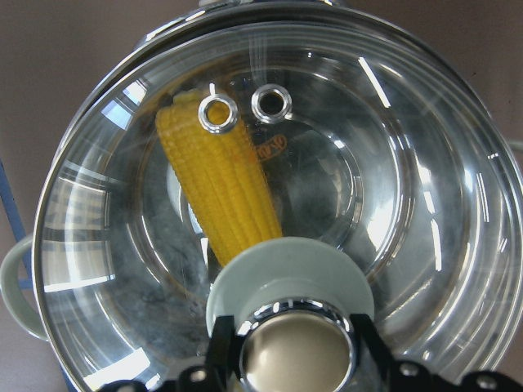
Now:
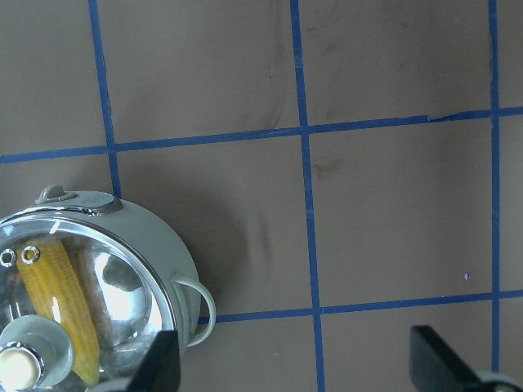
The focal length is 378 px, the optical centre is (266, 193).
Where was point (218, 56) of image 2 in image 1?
out of view
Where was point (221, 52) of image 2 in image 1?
out of view
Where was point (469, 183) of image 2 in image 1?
out of view
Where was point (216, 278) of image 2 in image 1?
hidden
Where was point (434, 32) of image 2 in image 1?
out of view
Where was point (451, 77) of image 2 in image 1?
out of view
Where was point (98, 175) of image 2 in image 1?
out of view
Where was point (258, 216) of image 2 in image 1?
[507, 60]
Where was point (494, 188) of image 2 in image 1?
out of view
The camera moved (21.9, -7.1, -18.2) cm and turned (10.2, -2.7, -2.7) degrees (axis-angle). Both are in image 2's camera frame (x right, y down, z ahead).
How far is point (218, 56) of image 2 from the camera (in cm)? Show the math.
Match in image 1: out of view, so can't triangulate
Depth by eye ≈ 45.7 cm
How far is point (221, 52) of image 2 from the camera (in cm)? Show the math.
Match in image 1: out of view, so can't triangulate
Depth by eye ≈ 45.7 cm
